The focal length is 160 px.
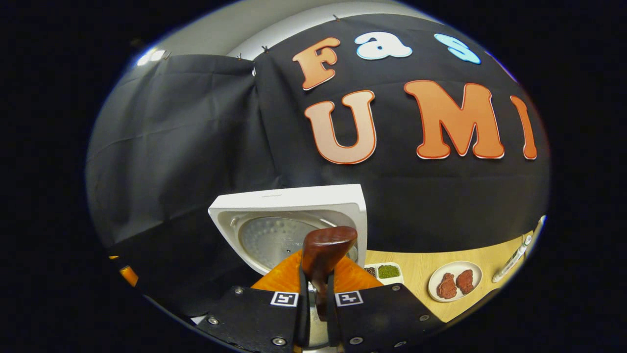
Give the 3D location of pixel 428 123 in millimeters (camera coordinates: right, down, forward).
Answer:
(390, -219, 402)

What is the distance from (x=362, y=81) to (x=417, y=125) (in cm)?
29.5

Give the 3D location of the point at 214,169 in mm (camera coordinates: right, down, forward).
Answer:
(-489, -59, 654)

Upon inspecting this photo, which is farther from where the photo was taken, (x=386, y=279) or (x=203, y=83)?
(x=203, y=83)

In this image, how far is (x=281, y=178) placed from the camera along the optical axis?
100.2 centimetres

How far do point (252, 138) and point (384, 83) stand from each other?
0.793 metres

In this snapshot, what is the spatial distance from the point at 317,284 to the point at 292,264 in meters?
0.027

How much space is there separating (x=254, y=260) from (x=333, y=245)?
0.245 m

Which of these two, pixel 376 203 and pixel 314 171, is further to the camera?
pixel 314 171

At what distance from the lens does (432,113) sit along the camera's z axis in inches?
14.91

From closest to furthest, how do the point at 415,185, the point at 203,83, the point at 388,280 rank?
the point at 388,280 < the point at 415,185 < the point at 203,83

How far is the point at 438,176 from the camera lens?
1.440ft

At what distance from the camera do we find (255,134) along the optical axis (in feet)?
2.995

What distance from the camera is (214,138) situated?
0.678 m

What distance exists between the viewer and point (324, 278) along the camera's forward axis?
0.092 metres

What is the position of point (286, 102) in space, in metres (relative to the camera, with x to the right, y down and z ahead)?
(-0.162, -0.503, 0.788)

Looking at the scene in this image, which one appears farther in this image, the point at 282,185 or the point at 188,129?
the point at 282,185

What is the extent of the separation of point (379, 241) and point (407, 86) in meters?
0.770

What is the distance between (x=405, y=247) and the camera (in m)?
0.578

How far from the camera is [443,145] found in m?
0.394

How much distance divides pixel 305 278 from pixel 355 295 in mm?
41

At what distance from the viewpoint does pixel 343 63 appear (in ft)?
1.655

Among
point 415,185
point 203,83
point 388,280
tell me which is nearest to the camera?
point 388,280
